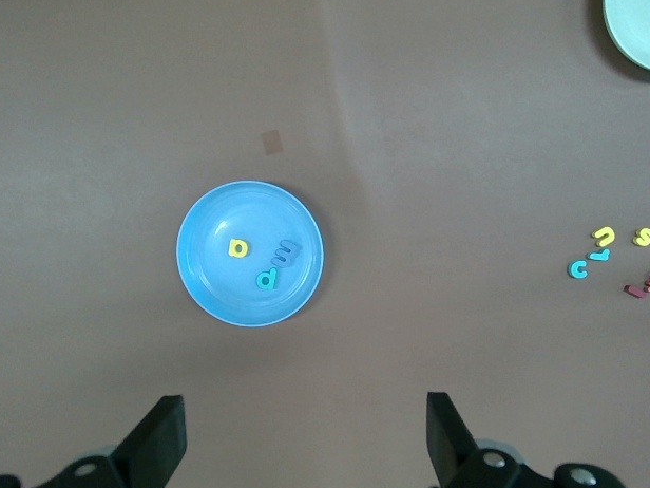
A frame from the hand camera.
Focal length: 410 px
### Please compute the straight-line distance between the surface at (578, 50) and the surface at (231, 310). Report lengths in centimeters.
58.4 cm

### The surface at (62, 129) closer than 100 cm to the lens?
yes

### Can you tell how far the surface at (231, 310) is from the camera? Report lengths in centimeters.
57.2 cm

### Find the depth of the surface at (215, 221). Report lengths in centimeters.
56.3 cm

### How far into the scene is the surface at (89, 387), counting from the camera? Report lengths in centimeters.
60.7 cm

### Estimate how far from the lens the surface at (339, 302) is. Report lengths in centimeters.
58.0 cm

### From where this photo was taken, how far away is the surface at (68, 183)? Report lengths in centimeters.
57.4 cm

